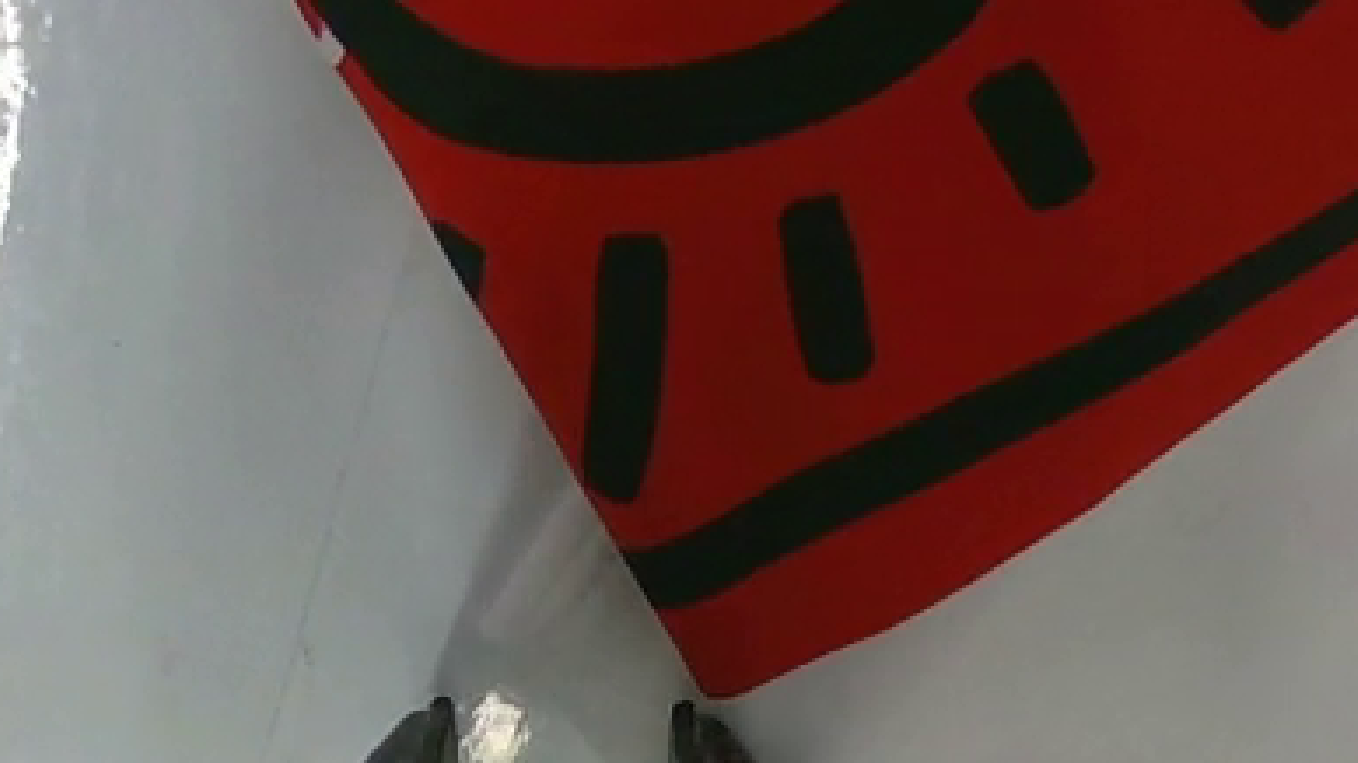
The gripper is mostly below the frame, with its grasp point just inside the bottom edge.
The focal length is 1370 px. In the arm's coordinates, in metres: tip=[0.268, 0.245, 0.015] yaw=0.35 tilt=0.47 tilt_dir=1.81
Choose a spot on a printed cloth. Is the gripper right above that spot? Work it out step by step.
Printed cloth: at (936, 64)
Going straight down, the gripper lands at: (558, 721)
Error right in the picture ≈ 0.031 m
Error up in the picture ≈ 0.071 m
Picture right, in the arm's axes = (cos(yaw), sin(yaw)) = (cos(0.35), sin(0.35)) = (0.939, 0.343)
Picture up, in the arm's axes = (-sin(yaw), cos(yaw)) = (-0.343, 0.939)
Move = error right × picture right + error up × picture up = 0.031 × (0.939, 0.343) + 0.071 × (-0.343, 0.939) = (0.005, 0.077) m
Target = tip + move = (0.268, 0.245) + (0.005, 0.077) = (0.273, 0.322) m
Distance to move = √(0.005² + 0.077²) = 0.077 m
Lined up (within 0.02 m)? 0.077 ≥ 0.02, so no
